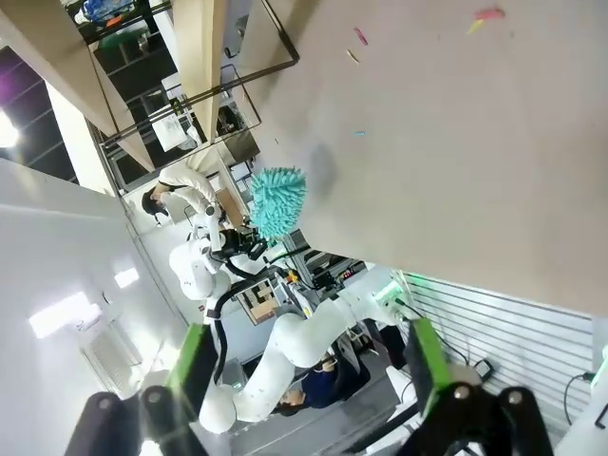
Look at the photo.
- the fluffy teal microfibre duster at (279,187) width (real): 4.2 inches.
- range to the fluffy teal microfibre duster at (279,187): 26.8 inches.
